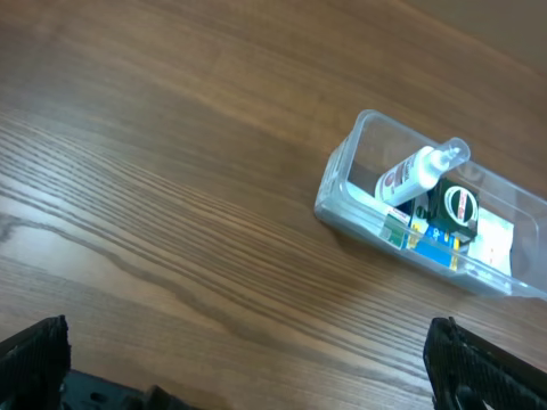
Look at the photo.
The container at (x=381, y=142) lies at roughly 488mm from the camera.
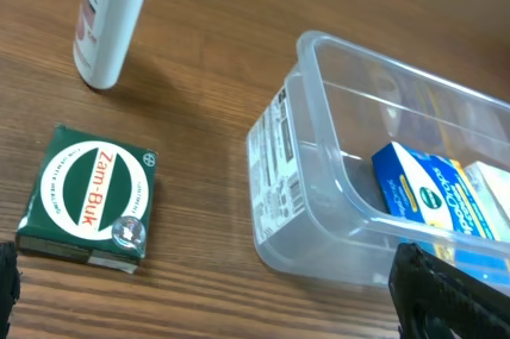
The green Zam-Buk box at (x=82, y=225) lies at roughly 190mm from the camera.
